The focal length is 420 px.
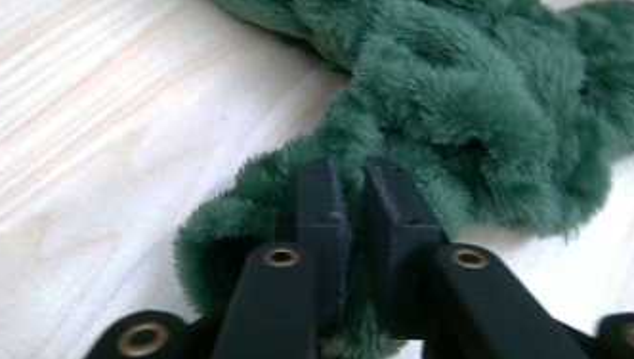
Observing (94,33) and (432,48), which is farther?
(94,33)

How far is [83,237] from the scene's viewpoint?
12.8 cm

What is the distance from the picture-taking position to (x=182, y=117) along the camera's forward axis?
14.6cm

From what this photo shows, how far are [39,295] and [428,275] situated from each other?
0.11 m

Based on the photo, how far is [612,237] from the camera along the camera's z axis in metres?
0.14

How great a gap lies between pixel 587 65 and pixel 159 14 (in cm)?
16.0

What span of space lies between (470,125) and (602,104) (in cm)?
6.4

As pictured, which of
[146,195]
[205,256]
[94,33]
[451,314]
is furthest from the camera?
[94,33]

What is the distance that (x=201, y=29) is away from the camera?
16.0 cm

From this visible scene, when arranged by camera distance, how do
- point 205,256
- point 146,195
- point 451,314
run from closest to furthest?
point 451,314 → point 205,256 → point 146,195

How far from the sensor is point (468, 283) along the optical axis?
0.06 metres

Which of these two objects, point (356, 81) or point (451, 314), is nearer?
point (451, 314)

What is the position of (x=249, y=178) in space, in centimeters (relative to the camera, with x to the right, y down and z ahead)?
(-1.8, 0.0, 10.9)

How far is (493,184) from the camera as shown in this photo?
10.8 cm

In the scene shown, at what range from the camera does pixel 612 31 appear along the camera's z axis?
14.7 centimetres

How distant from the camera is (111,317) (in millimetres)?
121

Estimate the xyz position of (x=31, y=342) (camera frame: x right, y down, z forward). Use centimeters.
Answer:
(-8.1, 4.6, 11.7)

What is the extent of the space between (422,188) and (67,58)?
136mm

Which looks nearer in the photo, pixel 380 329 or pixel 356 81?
pixel 380 329

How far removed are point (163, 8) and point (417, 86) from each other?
0.11 meters

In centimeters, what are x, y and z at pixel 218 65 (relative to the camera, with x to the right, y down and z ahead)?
(-3.7, -4.3, 15.5)

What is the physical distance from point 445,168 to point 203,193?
0.08m

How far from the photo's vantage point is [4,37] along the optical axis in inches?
5.97
